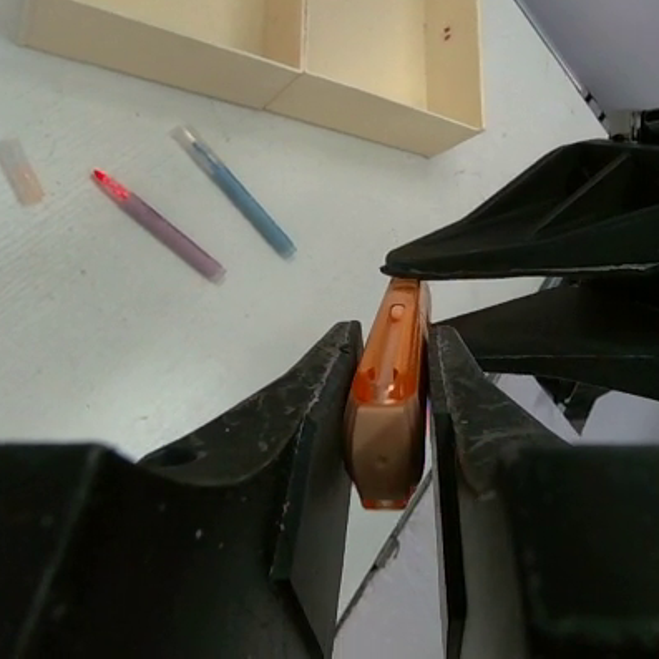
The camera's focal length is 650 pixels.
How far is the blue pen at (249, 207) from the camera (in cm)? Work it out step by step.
Physical size: about 12.2 cm
Edge pixels: (178, 127), (291, 254)
Size in pixels = sqrt((291 - 178)^2 + (254 - 127)^2) = 170 px
Depth = focal length * physical size / size in pixels = 650 * 12.2 / 170 = 46.6 cm
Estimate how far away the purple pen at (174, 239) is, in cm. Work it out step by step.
Physical size: about 10.7 cm
Edge pixels: (93, 172), (221, 277)
Size in pixels = sqrt((221 - 93)^2 + (277 - 172)^2) = 166 px
Depth = focal length * physical size / size in pixels = 650 * 10.7 / 166 = 41.9 cm
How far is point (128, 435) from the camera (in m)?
0.404
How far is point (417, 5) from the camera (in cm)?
62.8
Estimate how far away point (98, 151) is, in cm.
42.7
